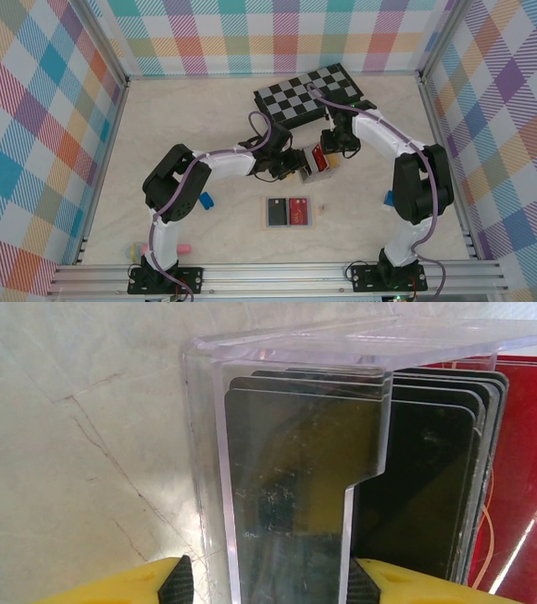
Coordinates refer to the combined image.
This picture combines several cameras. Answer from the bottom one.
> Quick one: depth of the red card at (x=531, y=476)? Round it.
Around 4 inches
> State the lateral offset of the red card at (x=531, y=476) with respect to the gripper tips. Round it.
3 inches to the right
